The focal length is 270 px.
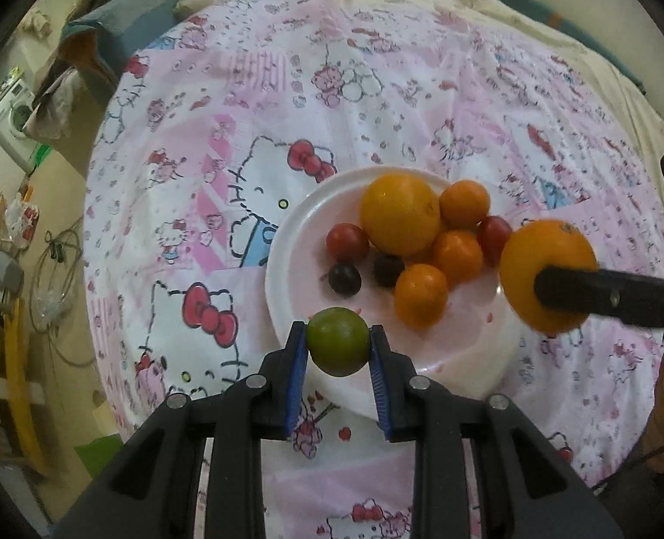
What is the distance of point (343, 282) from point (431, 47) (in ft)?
1.363

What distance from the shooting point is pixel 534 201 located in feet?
0.698

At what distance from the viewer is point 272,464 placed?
0.138 metres

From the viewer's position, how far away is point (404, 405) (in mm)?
71

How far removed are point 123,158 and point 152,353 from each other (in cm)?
22.8

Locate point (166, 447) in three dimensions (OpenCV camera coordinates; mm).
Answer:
(-42, 45, 47)

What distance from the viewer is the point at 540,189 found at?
0.733ft

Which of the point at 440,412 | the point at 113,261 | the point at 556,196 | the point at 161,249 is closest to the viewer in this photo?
the point at 440,412

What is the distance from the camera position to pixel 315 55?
27.8 cm

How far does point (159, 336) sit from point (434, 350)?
0.199 m

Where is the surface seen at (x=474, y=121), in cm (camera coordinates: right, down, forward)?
(17.3, -18.0, 25.5)

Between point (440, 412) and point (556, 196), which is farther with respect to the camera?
point (556, 196)

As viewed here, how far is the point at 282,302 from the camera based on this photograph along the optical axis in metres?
0.169

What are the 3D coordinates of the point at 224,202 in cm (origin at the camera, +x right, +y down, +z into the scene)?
(-8.6, -5.3, 19.5)

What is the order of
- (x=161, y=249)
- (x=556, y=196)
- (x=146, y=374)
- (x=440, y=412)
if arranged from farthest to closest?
(x=556, y=196), (x=161, y=249), (x=146, y=374), (x=440, y=412)

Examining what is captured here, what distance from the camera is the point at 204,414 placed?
66 mm

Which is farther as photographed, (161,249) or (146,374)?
(161,249)

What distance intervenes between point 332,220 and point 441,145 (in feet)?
0.483

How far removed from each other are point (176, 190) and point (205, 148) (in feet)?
0.167

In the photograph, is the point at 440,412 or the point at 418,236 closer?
the point at 440,412

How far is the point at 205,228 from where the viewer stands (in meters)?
0.187

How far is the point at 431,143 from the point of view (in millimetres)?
239

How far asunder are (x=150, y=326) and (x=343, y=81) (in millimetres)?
315
